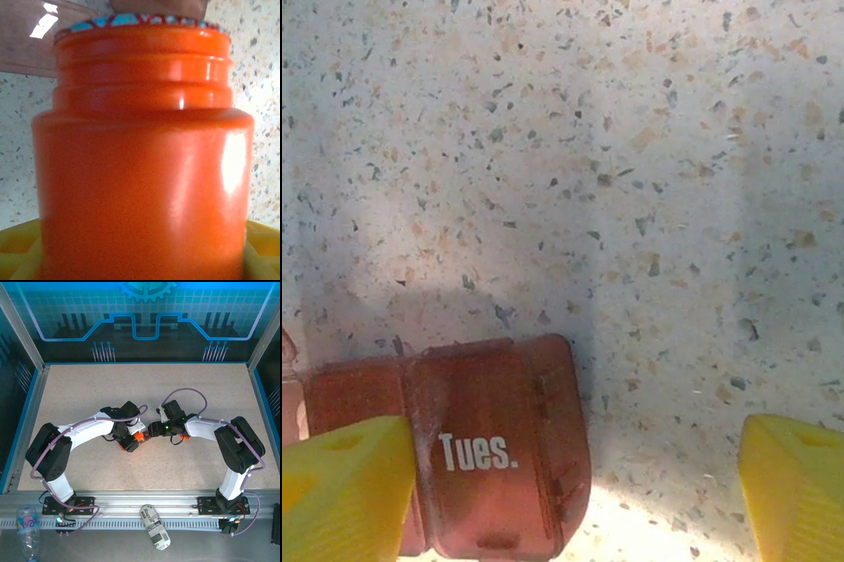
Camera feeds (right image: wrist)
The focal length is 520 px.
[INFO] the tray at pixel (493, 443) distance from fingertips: 1.5 cm.
